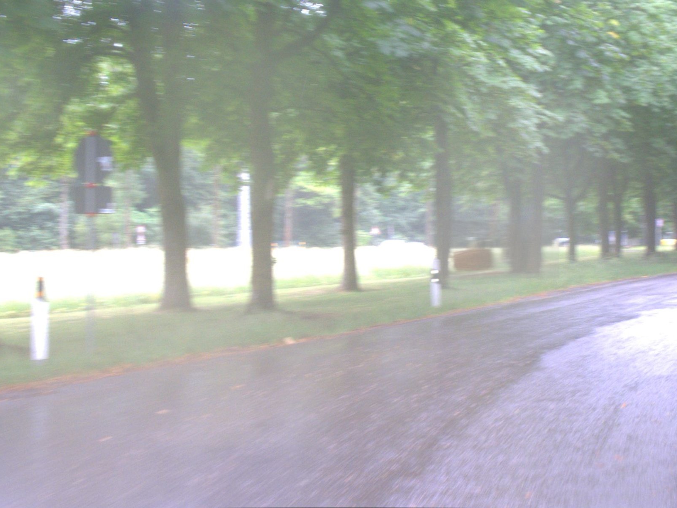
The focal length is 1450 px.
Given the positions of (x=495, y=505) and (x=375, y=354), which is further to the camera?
(x=375, y=354)

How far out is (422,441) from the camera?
10.00 metres

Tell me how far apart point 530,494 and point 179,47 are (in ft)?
82.2

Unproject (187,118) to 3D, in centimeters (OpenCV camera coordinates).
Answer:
(-339, -303, 3256)

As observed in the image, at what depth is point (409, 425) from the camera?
10.7 m

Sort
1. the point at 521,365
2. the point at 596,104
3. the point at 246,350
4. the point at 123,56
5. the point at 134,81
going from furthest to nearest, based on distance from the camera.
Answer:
1. the point at 596,104
2. the point at 134,81
3. the point at 123,56
4. the point at 246,350
5. the point at 521,365

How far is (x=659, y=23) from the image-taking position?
44.1 m

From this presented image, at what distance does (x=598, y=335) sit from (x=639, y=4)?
26.4 metres

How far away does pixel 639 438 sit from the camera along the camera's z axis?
10.5 meters

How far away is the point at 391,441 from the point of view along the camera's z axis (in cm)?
997

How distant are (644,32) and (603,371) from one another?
96.2ft

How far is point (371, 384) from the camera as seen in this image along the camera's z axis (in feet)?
43.8

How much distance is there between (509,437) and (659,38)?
41.5 metres

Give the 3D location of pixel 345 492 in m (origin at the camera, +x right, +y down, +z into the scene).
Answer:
(0.04, 1.34, 8.23)

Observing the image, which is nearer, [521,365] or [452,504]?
[452,504]

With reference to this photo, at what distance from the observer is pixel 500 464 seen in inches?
364

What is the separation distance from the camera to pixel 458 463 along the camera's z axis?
9.18 meters

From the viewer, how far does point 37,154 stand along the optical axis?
35592 mm

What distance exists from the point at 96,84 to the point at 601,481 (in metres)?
28.3

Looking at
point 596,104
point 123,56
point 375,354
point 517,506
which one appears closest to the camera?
point 517,506

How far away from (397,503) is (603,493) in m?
1.27

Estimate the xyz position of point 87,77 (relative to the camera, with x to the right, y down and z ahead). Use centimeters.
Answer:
(-585, -408, 3378)
